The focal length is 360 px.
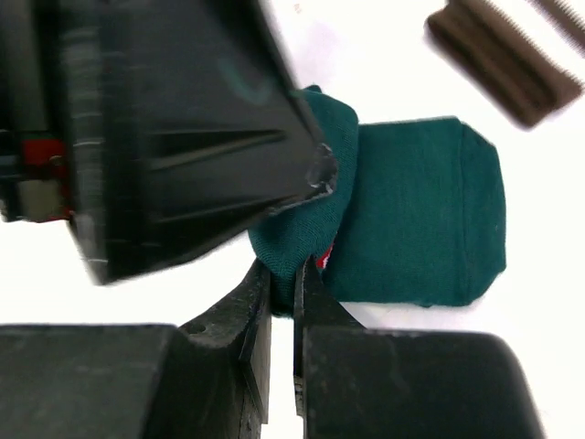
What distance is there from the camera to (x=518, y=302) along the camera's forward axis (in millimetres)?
157

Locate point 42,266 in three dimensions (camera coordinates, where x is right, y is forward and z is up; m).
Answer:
(-0.143, 0.198, -0.027)

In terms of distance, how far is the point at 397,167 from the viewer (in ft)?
0.535

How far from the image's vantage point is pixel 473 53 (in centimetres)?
15.9

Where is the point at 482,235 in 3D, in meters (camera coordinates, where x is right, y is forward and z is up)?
(0.079, 0.155, -0.008)

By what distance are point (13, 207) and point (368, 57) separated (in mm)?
160

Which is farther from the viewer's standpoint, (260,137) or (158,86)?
(260,137)

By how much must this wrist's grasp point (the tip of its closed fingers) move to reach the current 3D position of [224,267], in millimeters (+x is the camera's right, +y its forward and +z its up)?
(-33, 31, -7)

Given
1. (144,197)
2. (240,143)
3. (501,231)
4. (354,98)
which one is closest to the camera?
(144,197)

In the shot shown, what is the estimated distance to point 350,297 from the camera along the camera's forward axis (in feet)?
0.539

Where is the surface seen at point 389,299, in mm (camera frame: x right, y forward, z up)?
(40, 161, -37)

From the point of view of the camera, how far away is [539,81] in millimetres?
152

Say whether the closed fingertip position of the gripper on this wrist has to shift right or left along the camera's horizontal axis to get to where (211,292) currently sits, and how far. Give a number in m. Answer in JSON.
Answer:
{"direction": "left", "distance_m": 0.039}

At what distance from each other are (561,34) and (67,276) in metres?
0.271

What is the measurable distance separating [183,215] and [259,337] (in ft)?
0.114

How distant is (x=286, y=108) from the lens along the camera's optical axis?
9.9 cm

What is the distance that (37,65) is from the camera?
7.4 centimetres

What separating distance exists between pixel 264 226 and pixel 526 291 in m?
0.120

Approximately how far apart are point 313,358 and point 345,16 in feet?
0.622

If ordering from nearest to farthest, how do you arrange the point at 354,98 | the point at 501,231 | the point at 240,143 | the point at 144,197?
1. the point at 144,197
2. the point at 240,143
3. the point at 501,231
4. the point at 354,98

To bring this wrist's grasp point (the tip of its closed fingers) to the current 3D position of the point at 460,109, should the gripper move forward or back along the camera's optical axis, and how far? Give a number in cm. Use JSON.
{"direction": "forward", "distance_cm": 1.9}

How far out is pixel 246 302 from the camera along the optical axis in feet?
0.303

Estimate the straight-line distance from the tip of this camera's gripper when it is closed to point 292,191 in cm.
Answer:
4.5

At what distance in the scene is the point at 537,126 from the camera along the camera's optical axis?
0.162 m

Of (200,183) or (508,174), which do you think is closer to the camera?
(200,183)

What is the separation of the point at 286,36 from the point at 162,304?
0.153 meters

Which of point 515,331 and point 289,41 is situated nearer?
point 515,331
